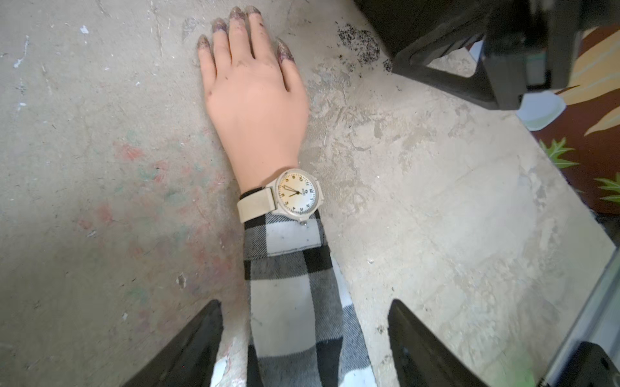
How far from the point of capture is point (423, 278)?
206 millimetres

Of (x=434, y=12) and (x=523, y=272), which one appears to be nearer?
(x=434, y=12)

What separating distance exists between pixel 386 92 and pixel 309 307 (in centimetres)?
23.4

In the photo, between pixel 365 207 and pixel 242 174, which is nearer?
pixel 242 174

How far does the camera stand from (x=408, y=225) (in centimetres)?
21.7

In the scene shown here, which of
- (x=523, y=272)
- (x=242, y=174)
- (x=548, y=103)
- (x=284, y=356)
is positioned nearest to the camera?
(x=284, y=356)

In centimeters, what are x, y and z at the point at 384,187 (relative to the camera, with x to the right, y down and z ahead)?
(7.9, -0.3, 22.2)

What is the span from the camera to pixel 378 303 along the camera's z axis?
0.627 ft

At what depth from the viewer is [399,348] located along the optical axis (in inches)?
3.33

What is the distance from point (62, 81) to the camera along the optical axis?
0.585ft

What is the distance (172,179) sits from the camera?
7.02 inches

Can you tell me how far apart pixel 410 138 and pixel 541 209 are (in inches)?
7.33

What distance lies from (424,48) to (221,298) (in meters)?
0.23

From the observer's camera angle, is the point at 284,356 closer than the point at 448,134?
Yes

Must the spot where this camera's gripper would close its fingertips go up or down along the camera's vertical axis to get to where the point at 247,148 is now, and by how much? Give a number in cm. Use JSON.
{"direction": "up", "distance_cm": 7.9}

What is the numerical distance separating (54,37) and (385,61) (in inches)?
12.82

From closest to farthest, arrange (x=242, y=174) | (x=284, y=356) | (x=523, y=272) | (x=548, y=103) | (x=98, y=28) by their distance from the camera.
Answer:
(x=284, y=356) < (x=242, y=174) < (x=98, y=28) < (x=523, y=272) < (x=548, y=103)

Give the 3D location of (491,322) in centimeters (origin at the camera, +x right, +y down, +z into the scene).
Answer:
(18.0, 12.1, 21.1)

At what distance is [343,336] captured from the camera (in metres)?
0.16

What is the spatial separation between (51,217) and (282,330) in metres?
0.18

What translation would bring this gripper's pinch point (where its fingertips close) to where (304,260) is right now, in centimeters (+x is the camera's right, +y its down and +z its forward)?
(-0.2, -1.0, 4.0)

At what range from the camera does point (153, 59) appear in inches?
7.90

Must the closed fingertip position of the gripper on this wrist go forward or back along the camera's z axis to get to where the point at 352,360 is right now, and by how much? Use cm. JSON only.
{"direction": "forward", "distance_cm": 6.0}

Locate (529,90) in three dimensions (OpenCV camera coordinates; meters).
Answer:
(0.115, -0.048, 0.112)

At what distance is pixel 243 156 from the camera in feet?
0.52

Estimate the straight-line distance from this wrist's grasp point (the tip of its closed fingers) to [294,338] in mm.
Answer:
44

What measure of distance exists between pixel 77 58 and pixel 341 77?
0.801 ft
